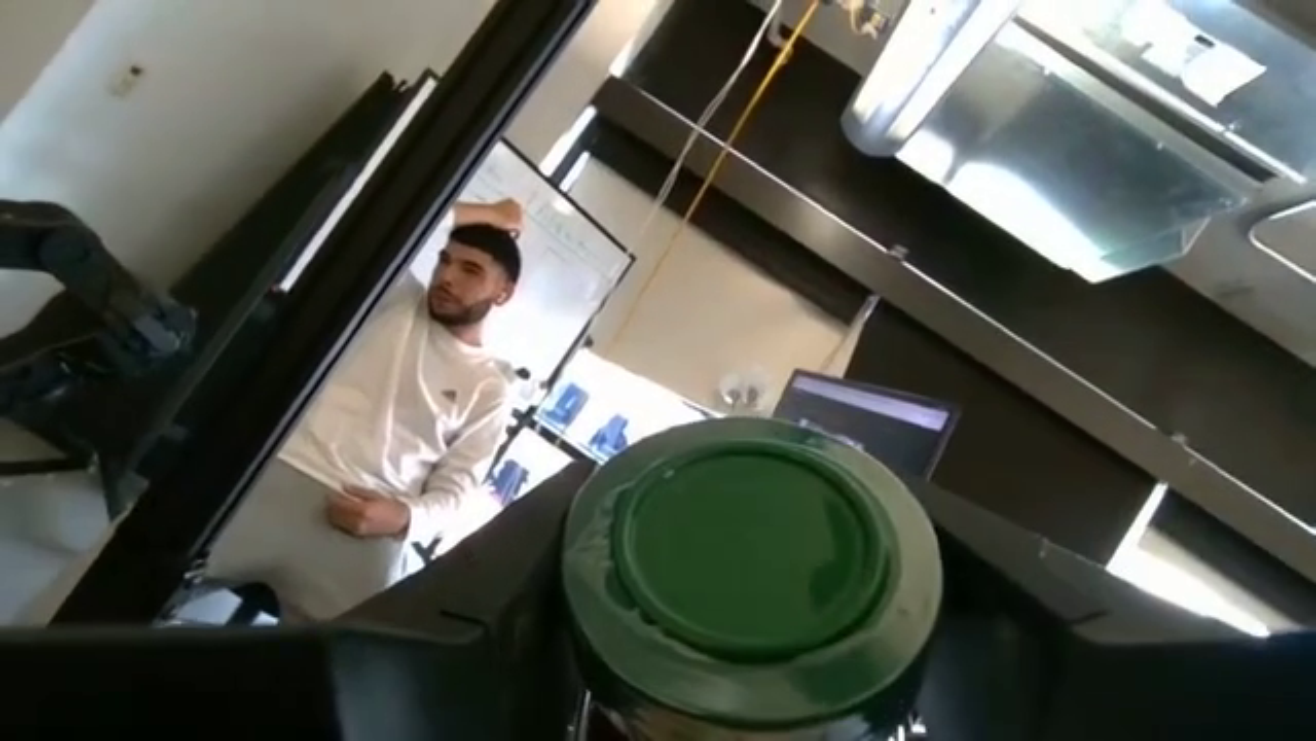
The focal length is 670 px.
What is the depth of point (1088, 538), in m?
2.560
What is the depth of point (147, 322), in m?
0.233
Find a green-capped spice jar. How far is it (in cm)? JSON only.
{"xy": [751, 558], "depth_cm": 7.5}
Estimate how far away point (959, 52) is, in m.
2.169
